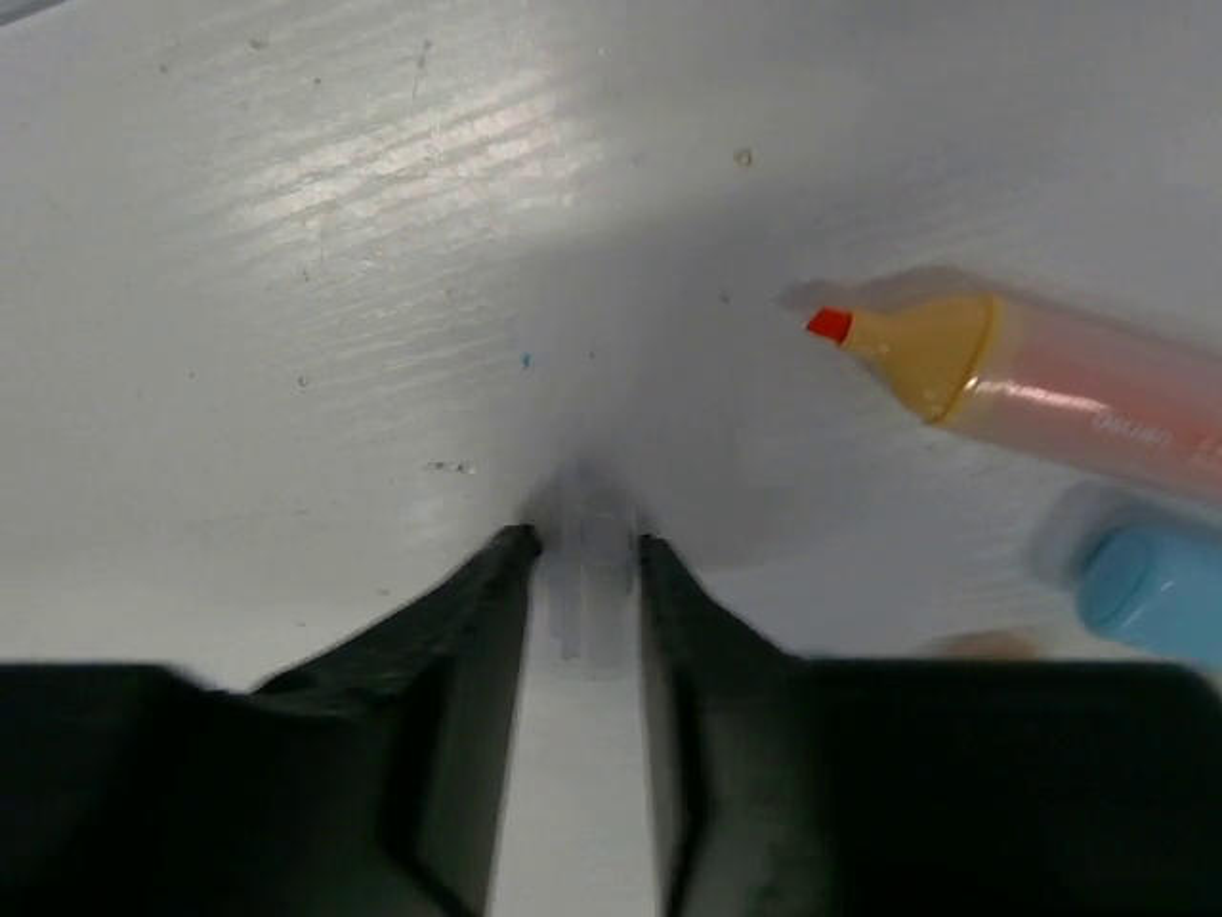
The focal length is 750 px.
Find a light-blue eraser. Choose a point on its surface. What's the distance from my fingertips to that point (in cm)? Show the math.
Where the fingertips would meet: pixel (580, 549), depth ≈ 14.9 cm
Light-blue eraser: pixel (1152, 577), depth ≈ 13.3 cm
Ahead = object depth − fingertip depth = 13.3 − 14.9 = -1.6 cm
Right of the fingertips ≈ 10.3 cm
Down from the fingertips ≈ 0.4 cm
Straight-line distance = √(ahead² + right² + down²) = √((-1.6)² + 10.3² + 0.4²) = 10.4 cm
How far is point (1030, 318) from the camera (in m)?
0.121
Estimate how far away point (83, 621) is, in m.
0.168
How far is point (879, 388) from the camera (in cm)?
13.6
